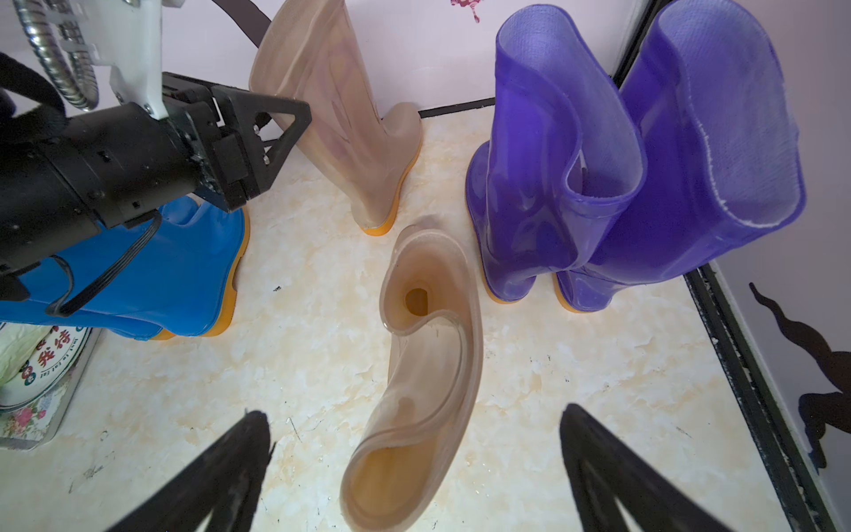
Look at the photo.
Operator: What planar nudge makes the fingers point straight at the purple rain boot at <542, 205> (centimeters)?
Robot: Lining up the fingers on the purple rain boot at <542, 205> means moving them 10.4 centimetres to the right and 1.2 centimetres up.
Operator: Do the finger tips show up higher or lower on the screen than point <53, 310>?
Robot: The finger tips are lower in the image.
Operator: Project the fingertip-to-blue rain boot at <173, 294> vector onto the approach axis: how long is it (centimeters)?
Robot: Ignoring sideways offset, the blue rain boot at <173, 294> is ahead of the fingertips along the gripper's axis by 25.5 centimetres.
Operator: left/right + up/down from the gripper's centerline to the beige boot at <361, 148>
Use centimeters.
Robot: The lateral and vertical move bringing the gripper in line with the beige boot at <361, 148> is 6.8 centimetres to the left and 3.3 centimetres up.
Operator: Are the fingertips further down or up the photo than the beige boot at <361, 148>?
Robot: In the photo, the fingertips appear further down.
